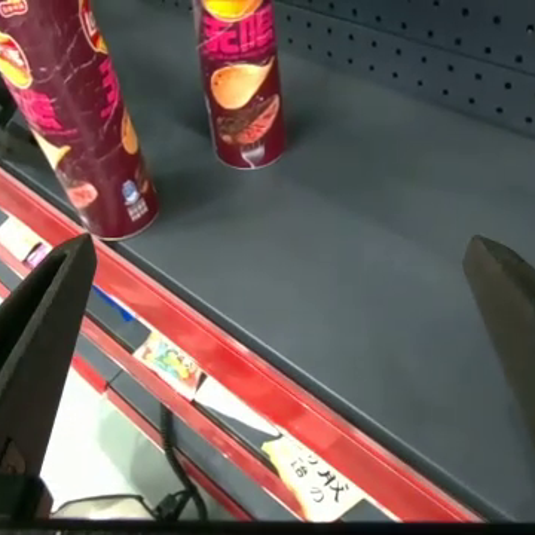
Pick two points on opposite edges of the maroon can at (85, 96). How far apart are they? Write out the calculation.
Real span ≈ 5.8 cm
Edges: (31, 127), (116, 79)
Apparent span = √((116 − 31)² + (127 − 79)²) = 98 px
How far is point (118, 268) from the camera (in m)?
0.38
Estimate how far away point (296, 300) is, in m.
0.33
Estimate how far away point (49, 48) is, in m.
0.25
